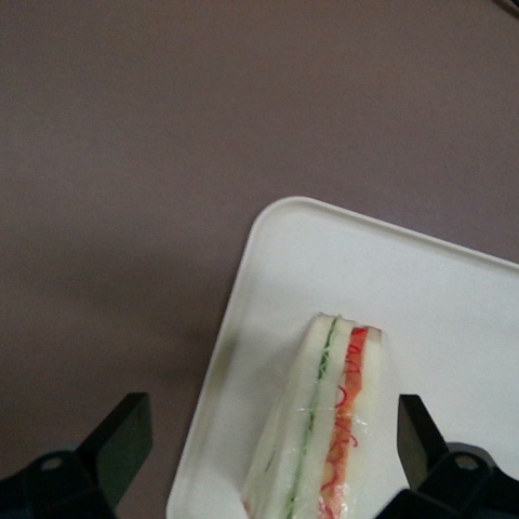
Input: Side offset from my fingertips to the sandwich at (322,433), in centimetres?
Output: It comes to 2.0cm to the right.
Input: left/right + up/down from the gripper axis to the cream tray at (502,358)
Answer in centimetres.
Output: Move 15.5cm to the right and 4.0cm down.
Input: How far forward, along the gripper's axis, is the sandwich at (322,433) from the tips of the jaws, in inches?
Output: The sandwich at (322,433): 2.6in.
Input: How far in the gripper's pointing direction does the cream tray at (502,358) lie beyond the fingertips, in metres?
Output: Roughly 0.139m.
